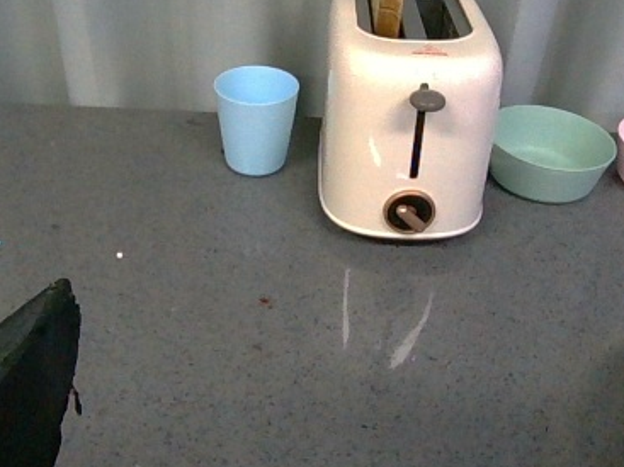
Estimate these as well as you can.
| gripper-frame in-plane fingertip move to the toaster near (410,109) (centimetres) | 7.4 to the right, 14.0 down |
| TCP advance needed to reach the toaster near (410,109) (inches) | 14.2 |
